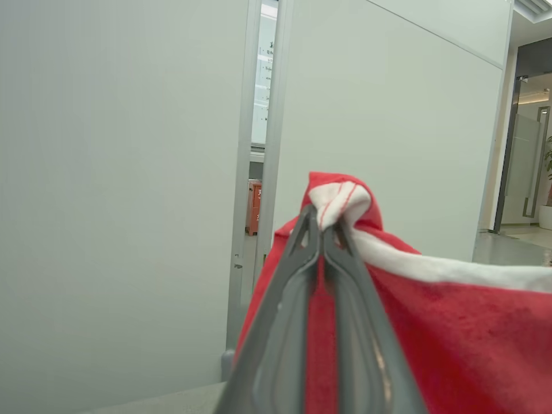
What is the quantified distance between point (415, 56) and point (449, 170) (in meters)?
0.481

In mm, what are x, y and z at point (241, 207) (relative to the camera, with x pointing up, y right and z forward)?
(1, -85, 739)

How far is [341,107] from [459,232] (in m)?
0.815

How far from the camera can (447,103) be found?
1038mm

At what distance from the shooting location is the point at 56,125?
568mm

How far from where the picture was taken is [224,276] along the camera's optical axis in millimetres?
748

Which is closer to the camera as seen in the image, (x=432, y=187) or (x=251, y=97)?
(x=251, y=97)

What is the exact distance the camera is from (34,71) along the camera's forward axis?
0.537 m

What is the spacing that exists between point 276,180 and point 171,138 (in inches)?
10.95

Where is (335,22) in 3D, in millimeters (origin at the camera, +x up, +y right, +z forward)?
(558, 178, 803)

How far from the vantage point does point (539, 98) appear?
356.7 centimetres

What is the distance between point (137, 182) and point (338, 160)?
1.803ft

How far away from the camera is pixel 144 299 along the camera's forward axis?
684 millimetres

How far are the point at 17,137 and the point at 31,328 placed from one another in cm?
38.0

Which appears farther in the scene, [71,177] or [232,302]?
[232,302]

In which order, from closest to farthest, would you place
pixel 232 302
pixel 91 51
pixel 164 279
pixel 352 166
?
pixel 91 51, pixel 164 279, pixel 232 302, pixel 352 166

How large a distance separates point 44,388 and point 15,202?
40.0 cm

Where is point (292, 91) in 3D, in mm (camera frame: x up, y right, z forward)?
(326, 47, 773)

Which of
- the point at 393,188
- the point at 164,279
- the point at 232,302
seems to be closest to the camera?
the point at 164,279

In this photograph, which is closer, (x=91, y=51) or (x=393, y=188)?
(x=91, y=51)

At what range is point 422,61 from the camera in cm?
95.9

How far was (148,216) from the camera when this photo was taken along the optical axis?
0.659 m

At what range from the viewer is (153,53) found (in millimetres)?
603
